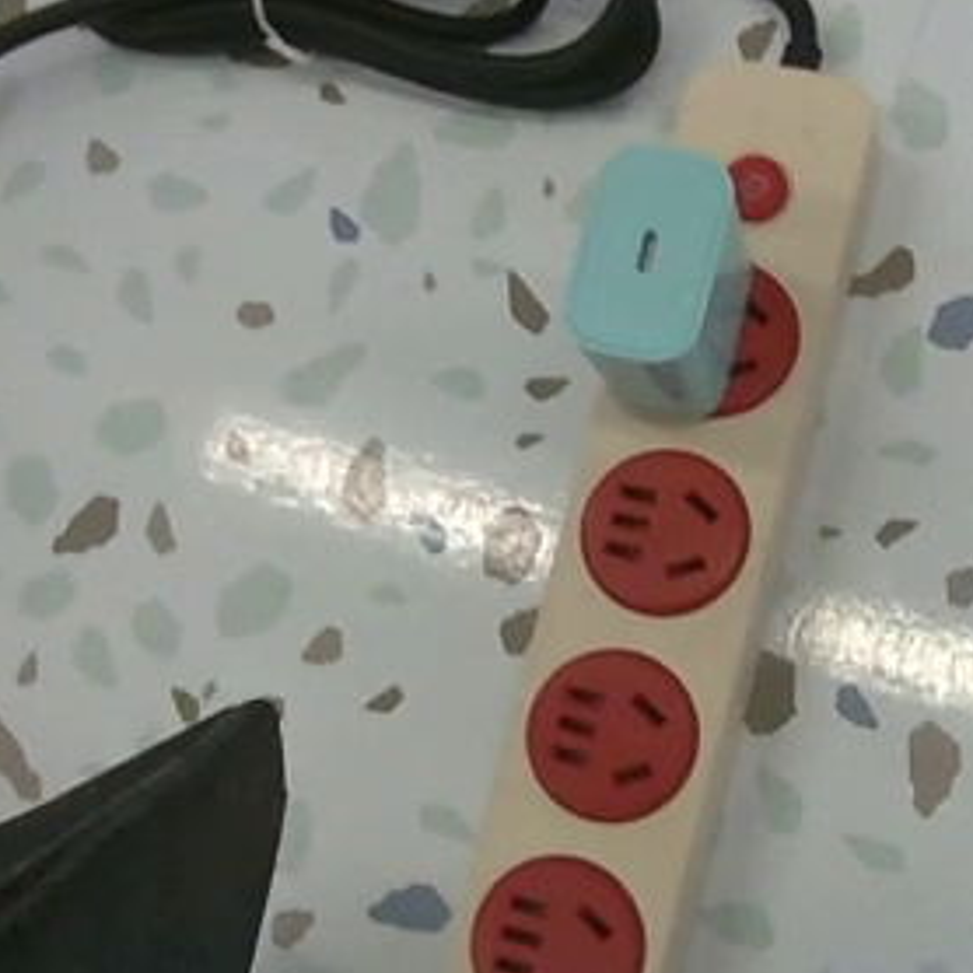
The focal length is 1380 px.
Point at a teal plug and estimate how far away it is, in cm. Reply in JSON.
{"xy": [656, 281], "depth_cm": 26.1}
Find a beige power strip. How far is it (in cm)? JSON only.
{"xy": [579, 929], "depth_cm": 28.5}
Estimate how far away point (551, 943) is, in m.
0.286
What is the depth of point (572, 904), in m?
0.286
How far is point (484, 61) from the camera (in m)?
0.336
